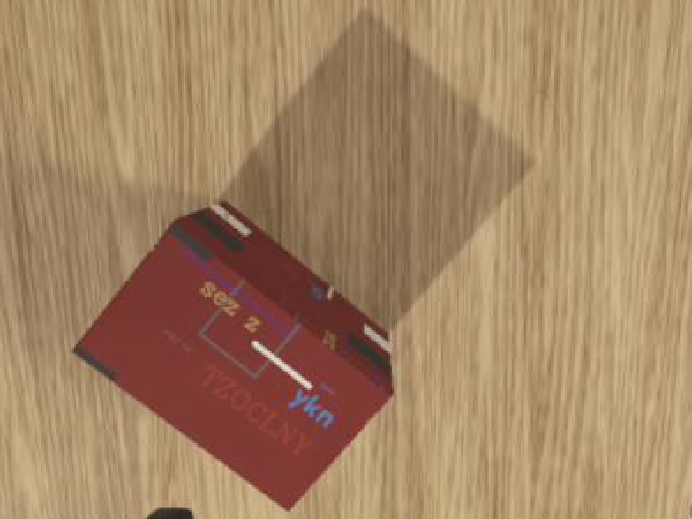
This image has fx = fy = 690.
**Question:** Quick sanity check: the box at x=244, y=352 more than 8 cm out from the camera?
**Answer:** yes

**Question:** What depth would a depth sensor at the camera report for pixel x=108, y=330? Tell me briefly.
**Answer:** Pixel x=108, y=330 sits 19.6 cm from the camera.

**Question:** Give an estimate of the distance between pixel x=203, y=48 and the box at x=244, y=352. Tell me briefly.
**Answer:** The Euclidean distance from pixel x=203, y=48 to the box at x=244, y=352 measures 11.5 cm.

